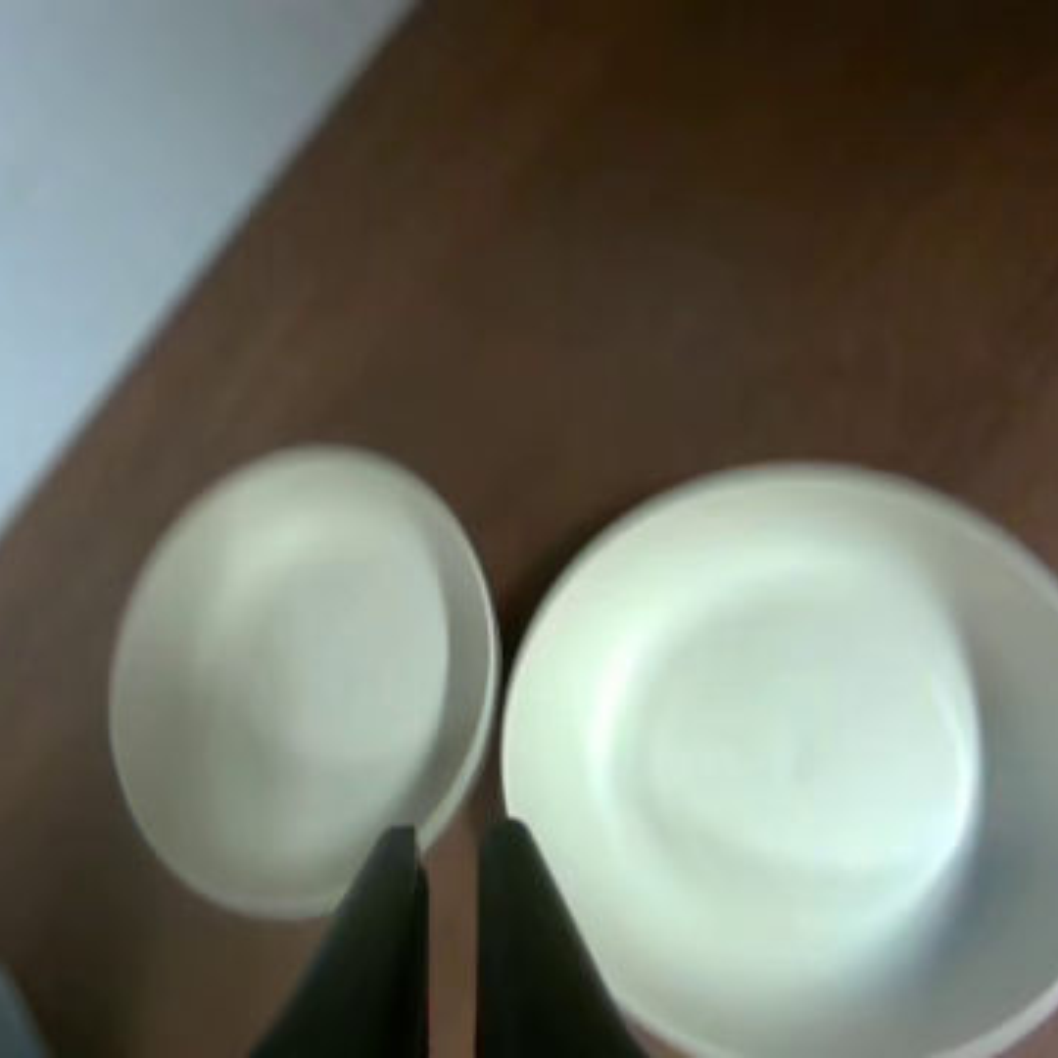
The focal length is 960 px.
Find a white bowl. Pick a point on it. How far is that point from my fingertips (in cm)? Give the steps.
Where the fingertips would meet: at (427, 876), depth ≈ 9.5 cm
White bowl: at (304, 665), depth ≈ 47.4 cm
Ahead = object depth − fingertip depth = 47.4 − 9.5 = 37.9 cm
Right of the fingertips ≈ -6.2 cm
Down from the fingertips ≈ 3.5 cm
Straight-line distance = √(ahead² + right² + down²) = √(37.9² + (-6.2)² + 3.5²) = 38.6 cm
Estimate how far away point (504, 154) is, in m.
0.511
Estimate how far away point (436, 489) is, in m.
0.470
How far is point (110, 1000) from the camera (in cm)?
47.3
